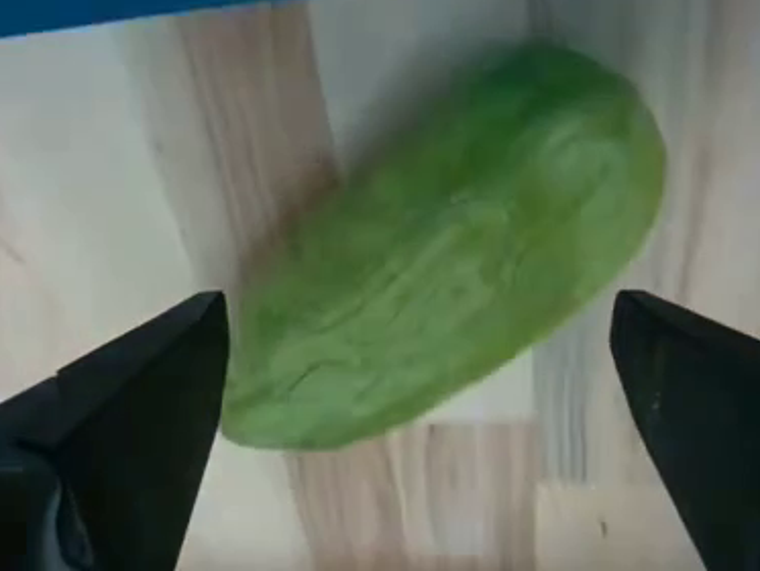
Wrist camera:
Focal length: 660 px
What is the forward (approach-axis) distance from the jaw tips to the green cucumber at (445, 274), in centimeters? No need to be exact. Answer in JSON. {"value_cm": 1}
